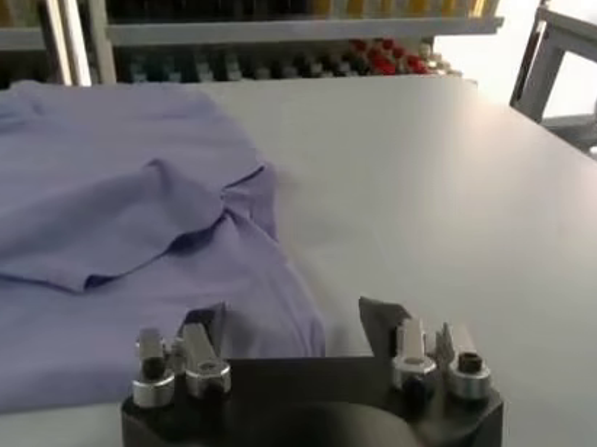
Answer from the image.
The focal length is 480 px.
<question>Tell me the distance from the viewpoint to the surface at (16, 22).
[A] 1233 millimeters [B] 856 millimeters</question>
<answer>B</answer>
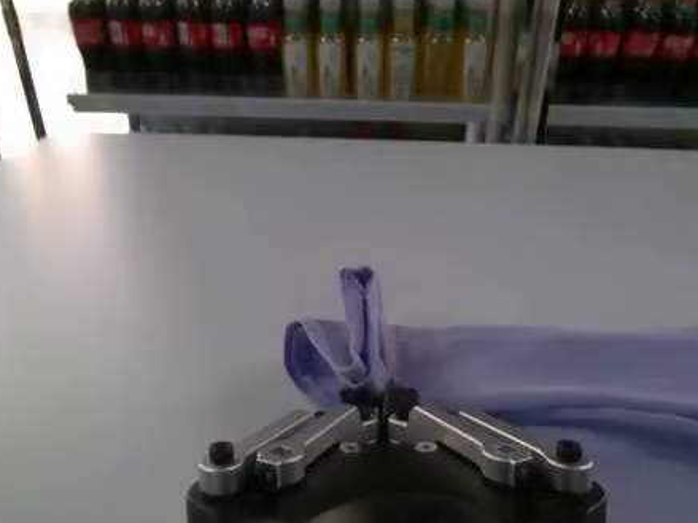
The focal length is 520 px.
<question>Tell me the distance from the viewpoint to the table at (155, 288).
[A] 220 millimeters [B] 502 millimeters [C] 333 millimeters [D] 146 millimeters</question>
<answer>C</answer>
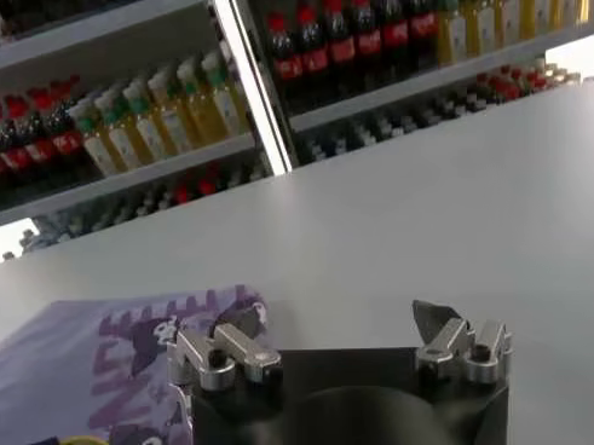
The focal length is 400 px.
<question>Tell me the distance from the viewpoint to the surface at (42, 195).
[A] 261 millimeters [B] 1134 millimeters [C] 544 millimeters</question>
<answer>B</answer>
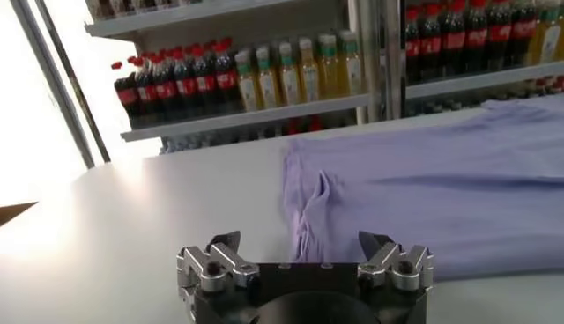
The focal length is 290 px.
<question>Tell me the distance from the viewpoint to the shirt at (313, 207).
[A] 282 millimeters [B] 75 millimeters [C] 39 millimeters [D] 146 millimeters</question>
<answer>A</answer>
